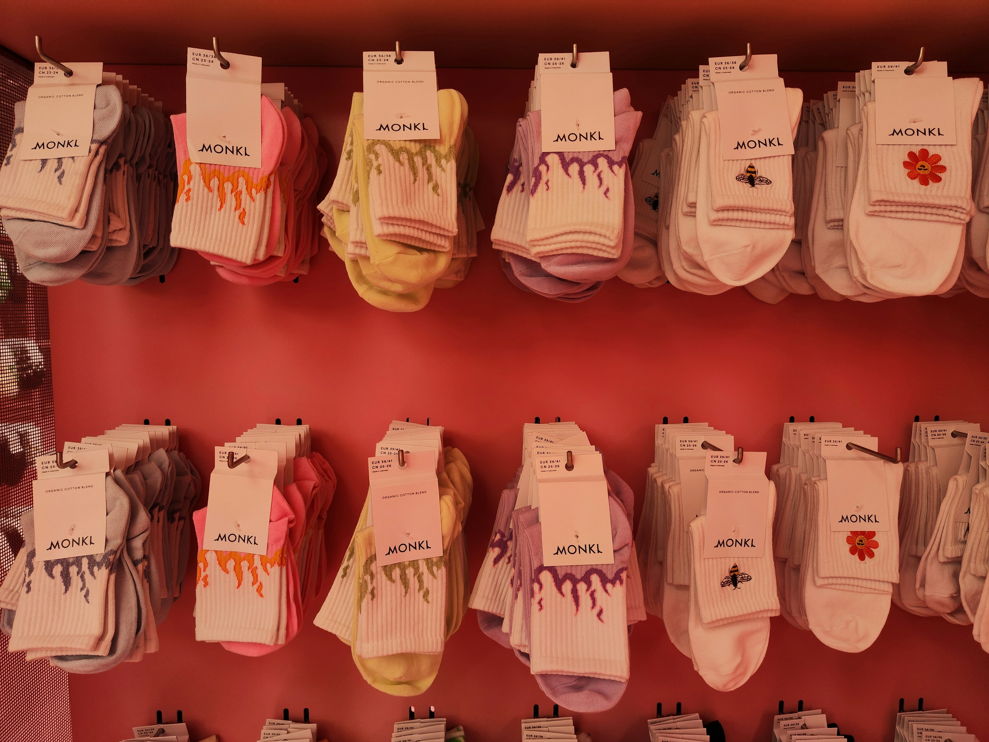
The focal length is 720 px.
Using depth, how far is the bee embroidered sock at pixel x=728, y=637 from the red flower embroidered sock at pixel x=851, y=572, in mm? ~133 mm
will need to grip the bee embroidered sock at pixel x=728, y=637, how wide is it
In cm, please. Probably around 7.6 cm.
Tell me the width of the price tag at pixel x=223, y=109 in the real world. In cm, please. 6.0 cm
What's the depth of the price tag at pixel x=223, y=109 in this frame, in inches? The depth is 22.7 in.
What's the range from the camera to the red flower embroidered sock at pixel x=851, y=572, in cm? It's roughly 64.0 cm from the lens.
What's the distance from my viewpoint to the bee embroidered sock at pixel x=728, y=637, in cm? Maybe 60.6 cm.
